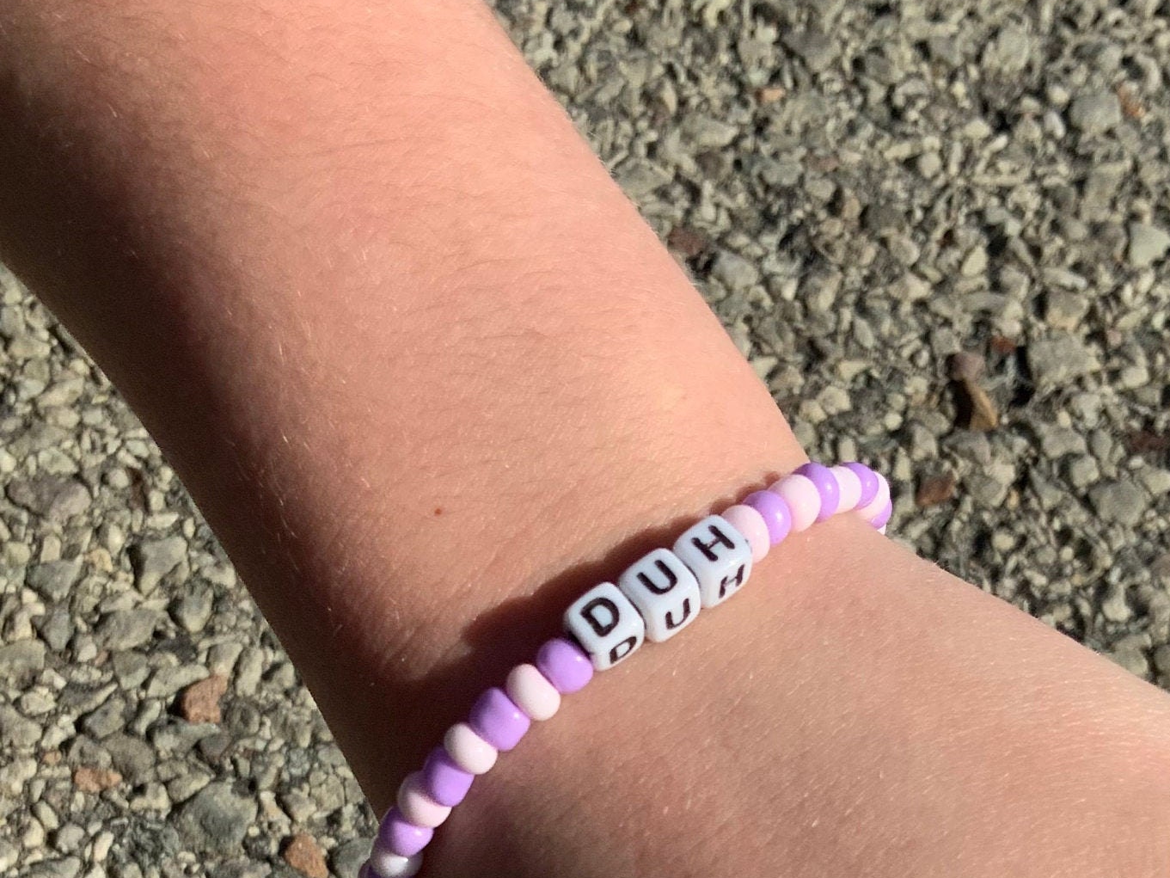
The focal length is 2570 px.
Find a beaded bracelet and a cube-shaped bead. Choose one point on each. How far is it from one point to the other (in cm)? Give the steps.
Beaded bracelet: at (592, 652), depth ≈ 23.8 cm
Cube-shaped bead: at (716, 559), depth ≈ 24.0 cm
Offset across the image ≈ 1.4 cm
Depth offset = 24.0 − 23.8 = 0.2 cm
Straight-line distance = √(offset across the image² + depth offset²) = √(1.4² + 0.2²) = 1.4 cm
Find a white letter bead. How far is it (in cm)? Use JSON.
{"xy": [662, 594], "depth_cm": 23.8}
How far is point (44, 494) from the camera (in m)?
0.367
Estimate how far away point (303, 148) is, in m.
0.253
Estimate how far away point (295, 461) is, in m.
0.250
